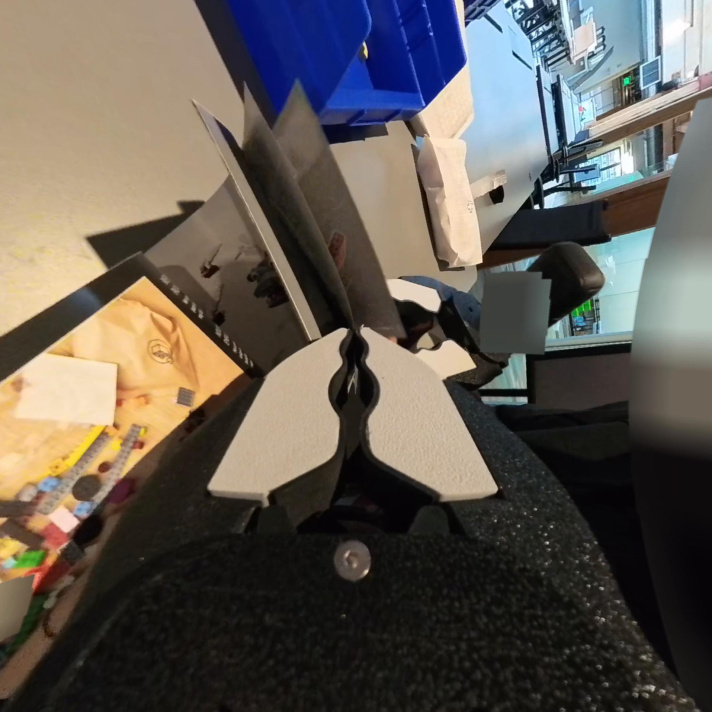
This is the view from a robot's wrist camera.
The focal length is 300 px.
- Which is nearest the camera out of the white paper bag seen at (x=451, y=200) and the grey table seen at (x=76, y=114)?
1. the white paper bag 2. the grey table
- 2.
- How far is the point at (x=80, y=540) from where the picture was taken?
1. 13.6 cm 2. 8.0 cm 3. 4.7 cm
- 2.
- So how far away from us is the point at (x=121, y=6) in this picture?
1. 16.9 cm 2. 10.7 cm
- 1.
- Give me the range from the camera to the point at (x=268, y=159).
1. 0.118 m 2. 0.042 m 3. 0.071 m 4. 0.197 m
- 1.
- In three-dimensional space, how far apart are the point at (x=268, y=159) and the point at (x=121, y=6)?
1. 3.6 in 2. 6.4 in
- 2.
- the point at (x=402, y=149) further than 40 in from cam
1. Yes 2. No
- 2.
